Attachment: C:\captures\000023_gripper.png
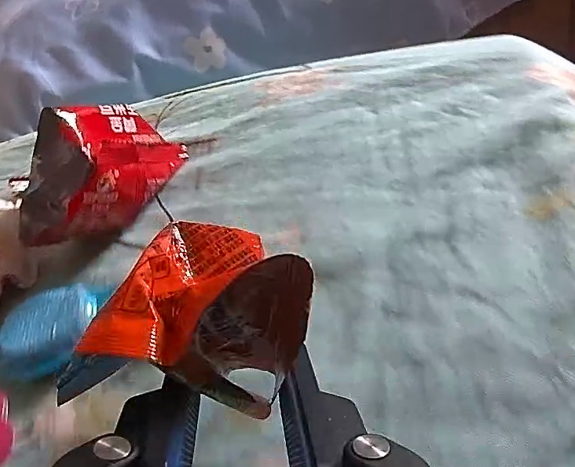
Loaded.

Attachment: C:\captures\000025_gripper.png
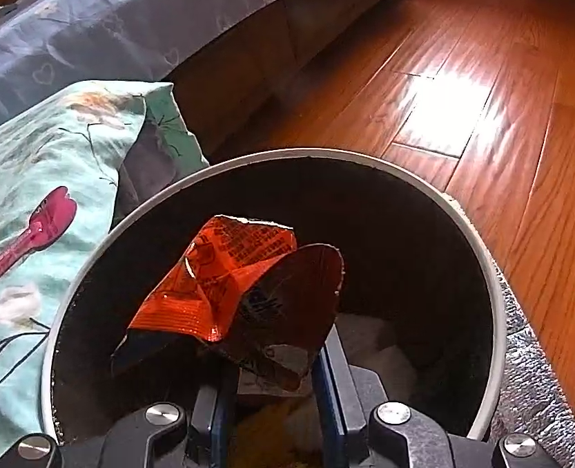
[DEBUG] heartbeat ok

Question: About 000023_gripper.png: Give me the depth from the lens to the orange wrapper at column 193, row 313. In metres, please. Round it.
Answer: It's about 0.09 meters away.

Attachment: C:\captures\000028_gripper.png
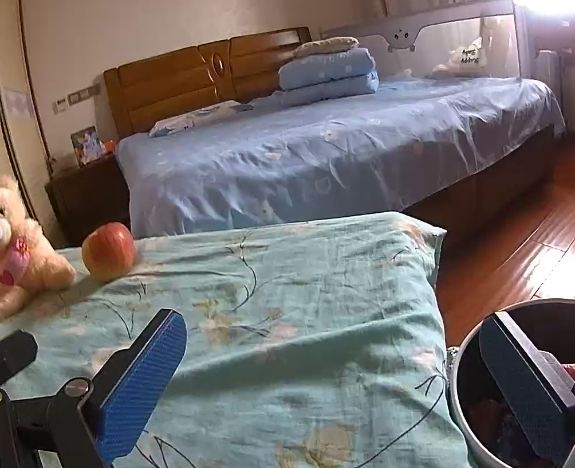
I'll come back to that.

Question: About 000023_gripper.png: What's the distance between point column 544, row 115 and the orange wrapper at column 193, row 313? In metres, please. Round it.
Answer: roughly 0.18 meters

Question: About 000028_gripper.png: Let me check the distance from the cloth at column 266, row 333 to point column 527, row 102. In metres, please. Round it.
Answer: The distance is about 1.41 meters.

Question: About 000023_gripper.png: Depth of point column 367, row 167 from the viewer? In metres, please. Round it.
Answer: Close to 0.20 meters.

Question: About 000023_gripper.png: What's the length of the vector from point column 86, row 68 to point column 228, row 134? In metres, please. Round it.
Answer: That's roughly 0.23 meters.

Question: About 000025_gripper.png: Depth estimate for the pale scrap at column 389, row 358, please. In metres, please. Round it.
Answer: Maybe 0.24 meters.

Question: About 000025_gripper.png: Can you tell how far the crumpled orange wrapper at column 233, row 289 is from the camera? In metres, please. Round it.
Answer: About 0.10 meters.

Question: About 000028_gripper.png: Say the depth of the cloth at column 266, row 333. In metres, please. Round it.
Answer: 0.33 meters from the camera.

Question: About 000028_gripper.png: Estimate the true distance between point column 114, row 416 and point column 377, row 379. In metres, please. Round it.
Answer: Best guess: 0.22 meters.

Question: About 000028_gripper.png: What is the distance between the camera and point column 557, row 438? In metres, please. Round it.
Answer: Roughly 0.05 meters.

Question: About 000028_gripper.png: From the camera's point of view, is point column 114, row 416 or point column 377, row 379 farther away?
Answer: That's point column 377, row 379.

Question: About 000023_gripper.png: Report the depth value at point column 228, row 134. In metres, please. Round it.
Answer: Depth: 0.25 meters.

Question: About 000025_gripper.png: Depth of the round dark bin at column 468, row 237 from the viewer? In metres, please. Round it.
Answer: I'd say 0.16 meters.

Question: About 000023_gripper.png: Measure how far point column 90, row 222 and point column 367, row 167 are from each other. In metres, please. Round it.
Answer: It comes to 0.12 meters.

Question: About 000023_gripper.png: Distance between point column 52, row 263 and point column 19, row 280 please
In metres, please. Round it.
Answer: I get 0.02 meters.

